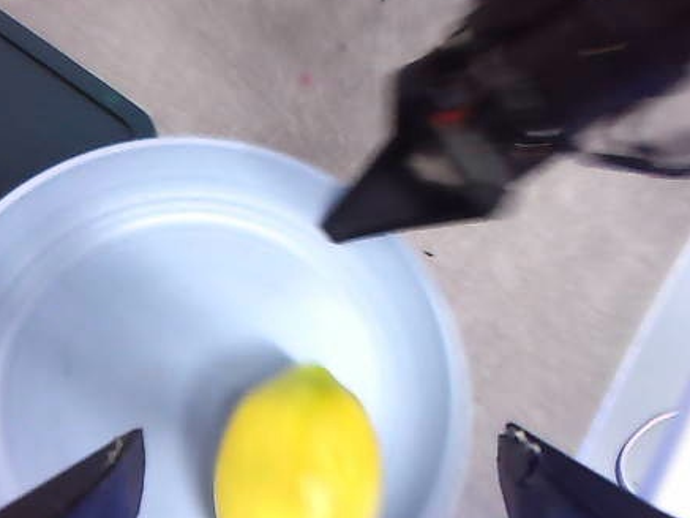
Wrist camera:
Of the spot at pixel (379, 422) and the spot at pixel (16, 376), the one nearer the lens is the spot at pixel (16, 376).
Of the spot at pixel (0, 250) and the spot at pixel (393, 33), the lower depth value goes to the spot at pixel (0, 250).
The camera sees the spot at pixel (390, 146) at a depth of 28.4 centimeters.
